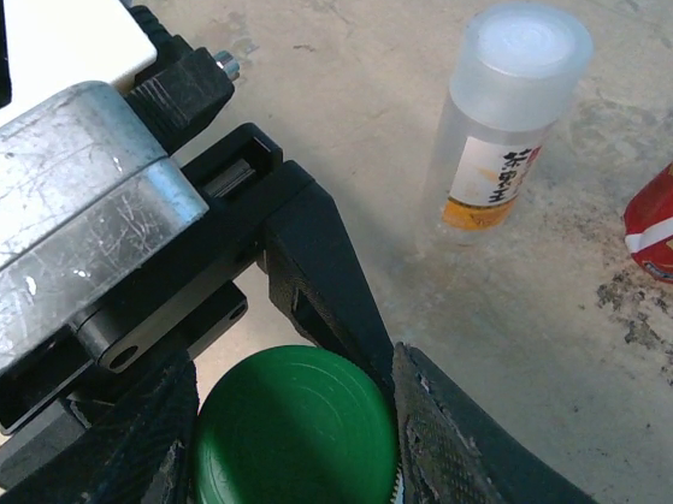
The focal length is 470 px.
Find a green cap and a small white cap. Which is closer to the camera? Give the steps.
Green cap: pixel (296, 428), depth ≈ 8.6 cm
Small white cap: pixel (526, 52), depth ≈ 21.3 cm
Depths: 8.6 < 21.3
Answer: green cap
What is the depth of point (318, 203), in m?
0.12
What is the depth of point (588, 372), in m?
0.28
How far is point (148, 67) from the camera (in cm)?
7.1
